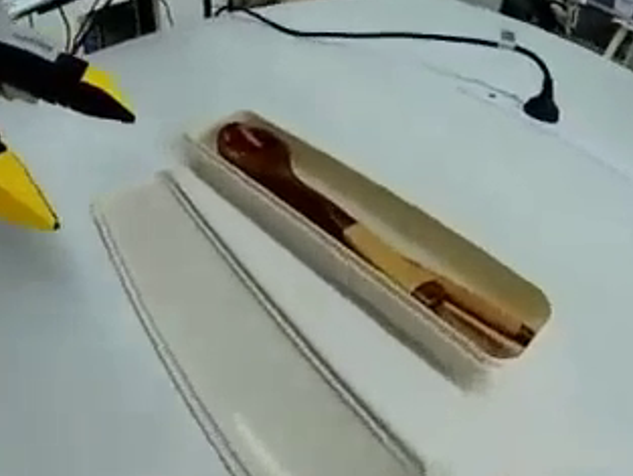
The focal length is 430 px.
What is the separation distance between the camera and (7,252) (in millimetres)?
217

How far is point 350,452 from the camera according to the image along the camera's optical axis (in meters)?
0.139

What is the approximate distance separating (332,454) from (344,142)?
0.726ft

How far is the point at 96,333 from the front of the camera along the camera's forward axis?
0.176 m

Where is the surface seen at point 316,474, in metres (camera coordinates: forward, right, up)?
(0.132, -0.001, -0.082)

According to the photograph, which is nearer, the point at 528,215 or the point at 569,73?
the point at 528,215

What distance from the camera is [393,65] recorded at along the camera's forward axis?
446 millimetres

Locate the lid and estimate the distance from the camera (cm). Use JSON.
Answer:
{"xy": [255, 363], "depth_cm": 16.7}

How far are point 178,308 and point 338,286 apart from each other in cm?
7.5

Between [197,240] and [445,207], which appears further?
[445,207]

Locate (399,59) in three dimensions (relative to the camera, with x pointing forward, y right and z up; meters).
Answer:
(0.466, 0.093, 0.211)

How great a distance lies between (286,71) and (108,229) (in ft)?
0.865

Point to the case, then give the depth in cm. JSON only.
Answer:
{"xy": [367, 246], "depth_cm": 18.9}

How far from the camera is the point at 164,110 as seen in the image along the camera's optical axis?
0.349 meters

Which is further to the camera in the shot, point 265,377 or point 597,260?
point 597,260

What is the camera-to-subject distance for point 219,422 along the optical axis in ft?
0.480

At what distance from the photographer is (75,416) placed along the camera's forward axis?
5.67 inches

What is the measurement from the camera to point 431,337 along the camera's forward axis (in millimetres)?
163

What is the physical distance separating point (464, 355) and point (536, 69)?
525 mm
